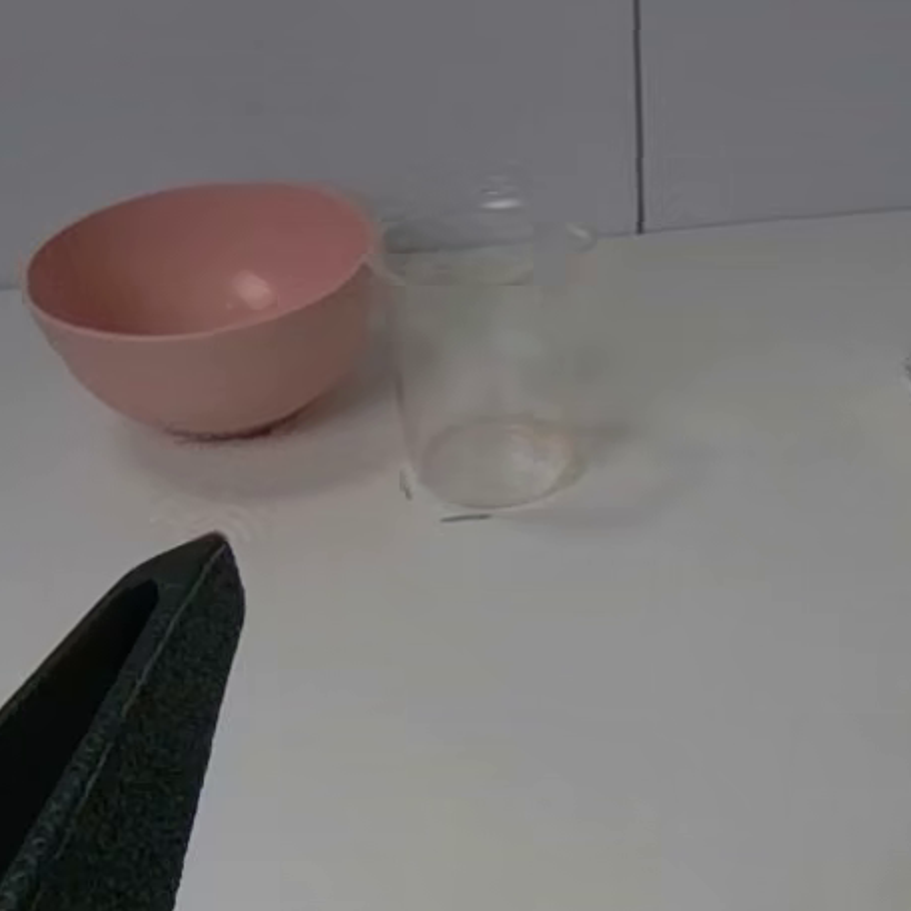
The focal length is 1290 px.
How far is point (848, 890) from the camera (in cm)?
39.5
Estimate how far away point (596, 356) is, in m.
0.61
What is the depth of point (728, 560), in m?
0.50
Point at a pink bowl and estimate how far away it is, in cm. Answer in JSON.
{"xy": [194, 288], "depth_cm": 60.8}
